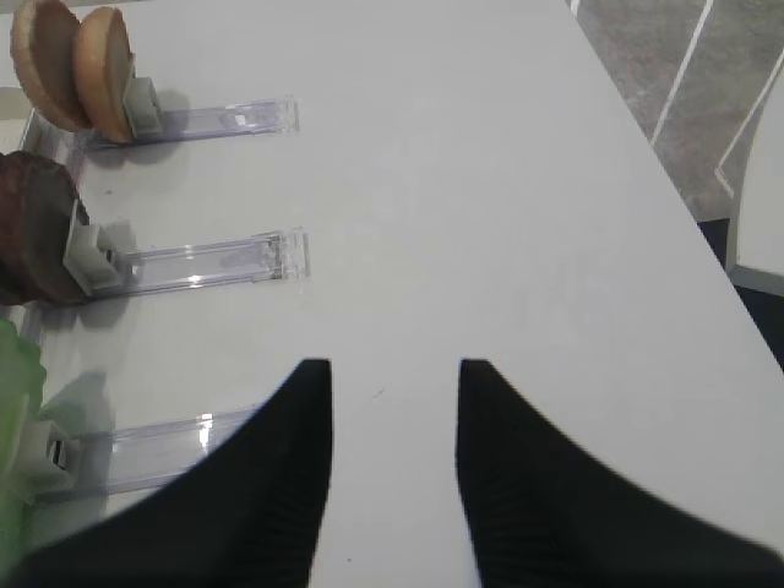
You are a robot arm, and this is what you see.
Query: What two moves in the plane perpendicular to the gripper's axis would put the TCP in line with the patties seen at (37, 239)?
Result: 19.3 centimetres left, 3.5 centimetres down
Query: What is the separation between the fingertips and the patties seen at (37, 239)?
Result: 28.6 centimetres
